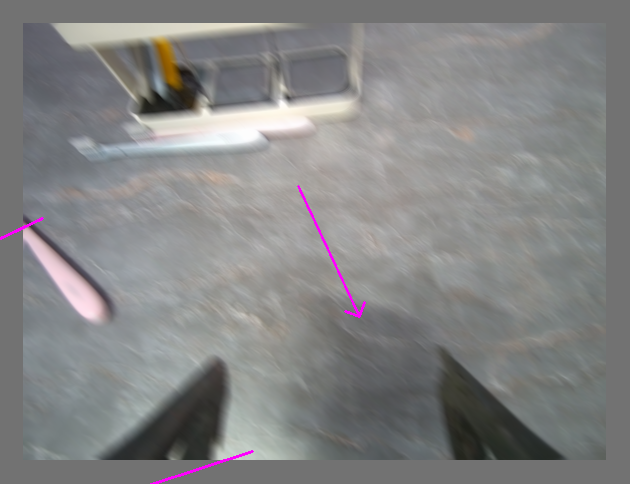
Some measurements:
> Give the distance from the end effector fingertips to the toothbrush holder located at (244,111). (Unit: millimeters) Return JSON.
{"estimate_mm": 240}
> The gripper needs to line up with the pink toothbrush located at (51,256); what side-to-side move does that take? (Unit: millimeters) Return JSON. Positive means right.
{"right_mm": -231}
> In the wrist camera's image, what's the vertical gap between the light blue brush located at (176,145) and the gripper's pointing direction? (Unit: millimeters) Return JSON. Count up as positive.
{"up_mm": 54}
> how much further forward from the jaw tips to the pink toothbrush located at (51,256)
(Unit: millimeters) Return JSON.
{"estimate_mm": 108}
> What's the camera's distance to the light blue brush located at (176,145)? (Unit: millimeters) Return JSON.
{"estimate_mm": 243}
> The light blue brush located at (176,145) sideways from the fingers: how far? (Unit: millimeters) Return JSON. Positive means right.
{"right_mm": -155}
